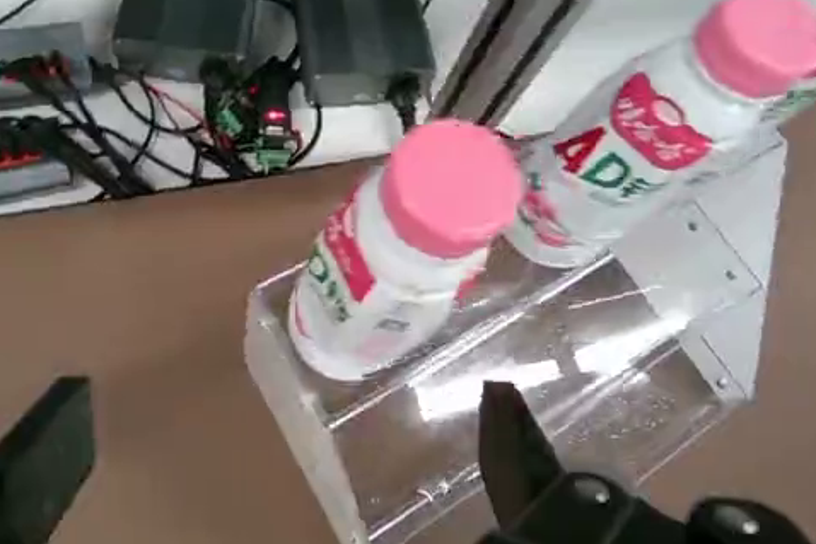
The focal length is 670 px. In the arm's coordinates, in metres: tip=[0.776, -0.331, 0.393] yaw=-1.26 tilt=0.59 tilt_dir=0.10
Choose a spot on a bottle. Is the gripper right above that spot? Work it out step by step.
Bottle: pixel (403, 243)
Going straight down, the gripper lands at: (253, 461)
Error right in the image ≈ 0.035 m
Error up in the image ≈ 0.047 m
Image right, in the arm's axes = (cos(yaw), sin(yaw)) = (cos(-1.26), sin(-1.26)) = (0.306, -0.952)
Image up, in the arm's axes = (-sin(yaw), cos(yaw)) = (0.952, 0.306)
Move = error right × image right + error up × image up = 0.035 × (0.306, -0.952) + 0.047 × (0.952, 0.306) = (0.055, -0.019) m
New position = tip + move = (0.776, -0.331) + (0.055, -0.019) = (0.831, -0.350) m
Distance to move = √(0.055² + (-0.019)²) = 0.058 m
Lined up (within 0.02 m)? 0.058 ≥ 0.02, so no
